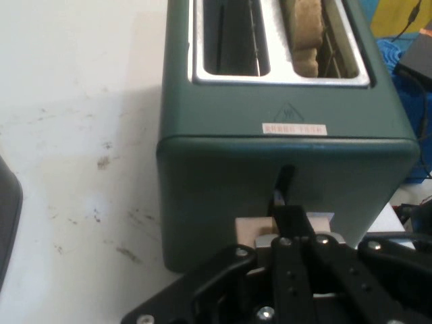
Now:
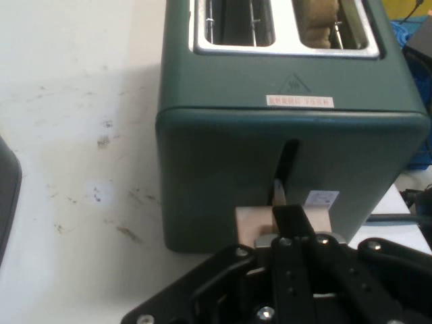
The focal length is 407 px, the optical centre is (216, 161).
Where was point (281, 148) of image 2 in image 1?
[277, 173]
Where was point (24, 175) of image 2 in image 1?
[25, 196]
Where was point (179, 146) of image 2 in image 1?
[179, 172]
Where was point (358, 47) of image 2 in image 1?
[350, 76]
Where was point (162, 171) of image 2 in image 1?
[162, 196]
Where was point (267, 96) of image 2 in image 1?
[263, 125]
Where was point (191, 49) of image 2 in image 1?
[190, 80]
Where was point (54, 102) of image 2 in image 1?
[55, 124]
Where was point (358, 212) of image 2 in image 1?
[353, 232]
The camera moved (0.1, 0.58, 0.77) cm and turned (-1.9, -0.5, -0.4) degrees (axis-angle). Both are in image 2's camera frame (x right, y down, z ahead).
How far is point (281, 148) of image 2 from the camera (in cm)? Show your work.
Match in image 1: (277, 173)
Lens distortion: small
Without the rotation = (277, 173) rotated by (1.9, 0.5, 0.4) degrees = (281, 160)
Disparity in y = 160 - 148 = 12 px
Pixels from centre = 160 - 161 = -1 px
Depth = (focal length * move down - pixels from centre * move ahead) / disparity = (407 * 0.58 - (-1) * 0.77) / 12 = (236.06 - (-0.77)) / 12 = 236.83 / 12 = 19.7 cm
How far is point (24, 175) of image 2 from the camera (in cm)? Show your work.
Match in image 1: (25, 196)
Lens distortion: small
Without the rotation = (25, 196) rotated by (1.9, 0.5, 0.4) degrees = (30, 181)
Disparity in x = 30 - 24 = 6 px, too small to triangulate
Depth ~ 34.0 cm
